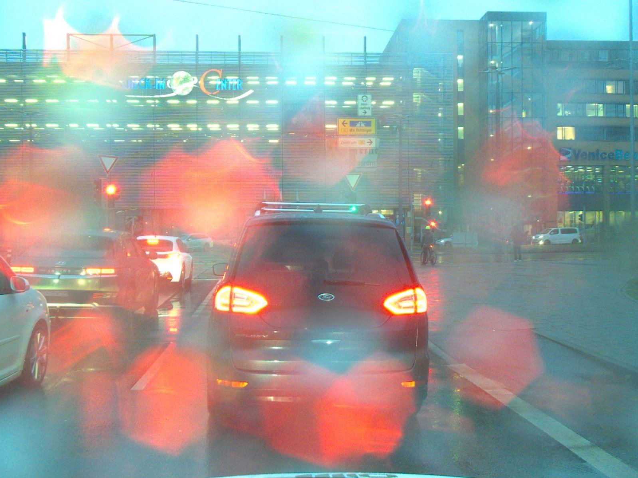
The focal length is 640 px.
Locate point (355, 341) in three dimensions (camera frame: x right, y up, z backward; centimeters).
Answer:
(27, -71, -472)

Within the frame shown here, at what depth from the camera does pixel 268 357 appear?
4643 millimetres

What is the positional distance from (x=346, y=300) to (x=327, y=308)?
0.49 ft

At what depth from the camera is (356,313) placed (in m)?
4.75

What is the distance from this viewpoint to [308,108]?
27029 mm

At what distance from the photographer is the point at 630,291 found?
14.5 m

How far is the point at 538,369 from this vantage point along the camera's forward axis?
7.67m

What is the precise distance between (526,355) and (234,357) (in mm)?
5048

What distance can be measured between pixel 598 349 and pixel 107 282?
23.1 ft

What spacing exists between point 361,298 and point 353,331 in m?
0.24

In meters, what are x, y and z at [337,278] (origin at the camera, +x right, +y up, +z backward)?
(0.14, -0.28, -4.77)

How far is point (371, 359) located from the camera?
15.7ft

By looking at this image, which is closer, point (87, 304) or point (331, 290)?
point (331, 290)

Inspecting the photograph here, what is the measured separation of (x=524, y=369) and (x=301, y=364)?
4.07 meters

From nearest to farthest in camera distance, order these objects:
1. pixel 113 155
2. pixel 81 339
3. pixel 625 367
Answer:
pixel 625 367 → pixel 81 339 → pixel 113 155

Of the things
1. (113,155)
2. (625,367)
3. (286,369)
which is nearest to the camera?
(286,369)

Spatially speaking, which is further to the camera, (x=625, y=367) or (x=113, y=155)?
(x=113, y=155)

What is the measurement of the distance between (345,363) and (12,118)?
280ft

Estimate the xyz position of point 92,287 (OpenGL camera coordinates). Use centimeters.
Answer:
(-341, -70, -966)

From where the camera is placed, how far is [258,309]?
4.76m

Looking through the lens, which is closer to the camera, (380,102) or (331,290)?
(331,290)

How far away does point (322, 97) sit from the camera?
88.2ft

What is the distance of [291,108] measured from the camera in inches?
1065
